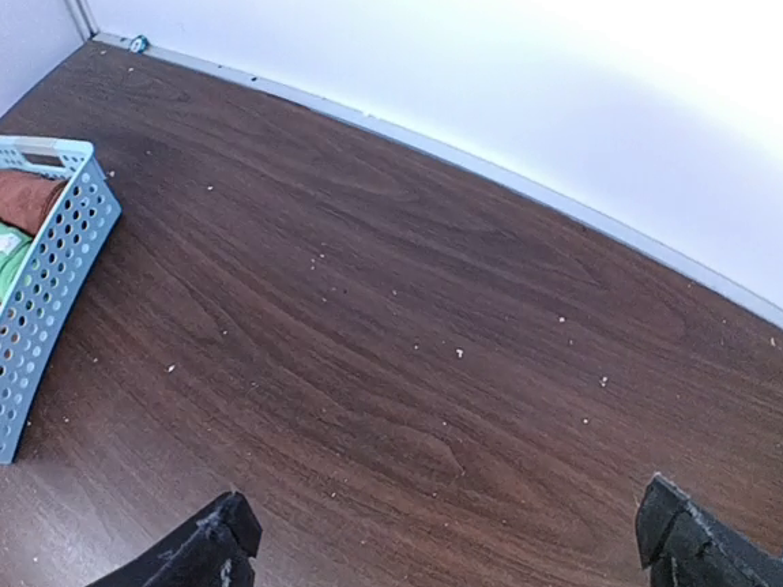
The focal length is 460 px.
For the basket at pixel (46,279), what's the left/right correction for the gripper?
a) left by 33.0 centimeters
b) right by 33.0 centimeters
a) left by 33.0 centimeters
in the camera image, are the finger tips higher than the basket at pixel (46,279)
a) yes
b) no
b) no
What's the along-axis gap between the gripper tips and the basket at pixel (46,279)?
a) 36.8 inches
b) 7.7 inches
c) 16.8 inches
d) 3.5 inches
b) 7.7 inches
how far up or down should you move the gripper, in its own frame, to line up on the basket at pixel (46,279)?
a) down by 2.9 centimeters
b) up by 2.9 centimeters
a) down by 2.9 centimeters
